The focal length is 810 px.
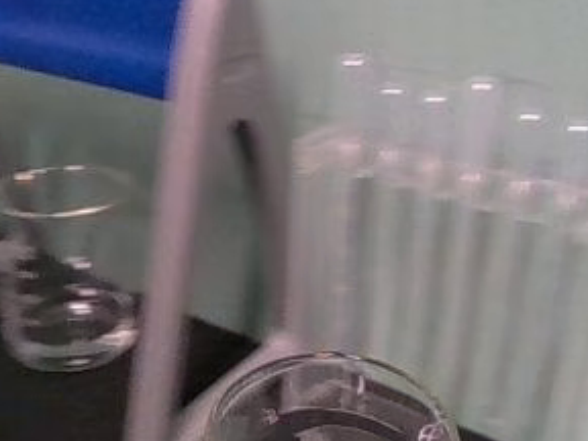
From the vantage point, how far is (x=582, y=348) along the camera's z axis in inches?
17.38

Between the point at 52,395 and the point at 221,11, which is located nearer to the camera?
the point at 221,11

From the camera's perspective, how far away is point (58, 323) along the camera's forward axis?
53.8 cm

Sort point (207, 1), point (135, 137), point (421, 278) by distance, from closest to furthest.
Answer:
point (207, 1)
point (421, 278)
point (135, 137)

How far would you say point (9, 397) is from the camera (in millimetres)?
515

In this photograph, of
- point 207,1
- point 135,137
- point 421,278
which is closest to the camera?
point 207,1

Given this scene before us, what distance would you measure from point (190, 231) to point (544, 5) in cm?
21.1

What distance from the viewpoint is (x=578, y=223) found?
0.357 m

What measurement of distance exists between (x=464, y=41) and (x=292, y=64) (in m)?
0.114

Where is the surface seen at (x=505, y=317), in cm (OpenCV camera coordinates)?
(11.9, 5.5, 45.7)

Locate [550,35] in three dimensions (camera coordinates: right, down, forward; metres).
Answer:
(0.127, -0.092, 0.398)

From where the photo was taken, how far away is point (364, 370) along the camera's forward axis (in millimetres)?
161

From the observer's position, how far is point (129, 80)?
430 millimetres

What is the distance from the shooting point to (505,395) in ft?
1.566

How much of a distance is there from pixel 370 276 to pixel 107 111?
9.86 inches

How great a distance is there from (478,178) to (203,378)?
0.249 meters

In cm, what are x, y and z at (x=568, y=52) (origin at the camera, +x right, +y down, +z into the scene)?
(13.6, -8.3, 39.5)

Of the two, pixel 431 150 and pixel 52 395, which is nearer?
pixel 431 150

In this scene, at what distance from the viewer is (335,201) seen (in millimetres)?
446

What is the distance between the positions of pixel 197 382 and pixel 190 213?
6.54 inches

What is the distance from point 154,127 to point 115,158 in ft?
0.182

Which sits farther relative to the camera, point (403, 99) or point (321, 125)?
point (321, 125)

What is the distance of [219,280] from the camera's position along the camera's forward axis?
0.596 m
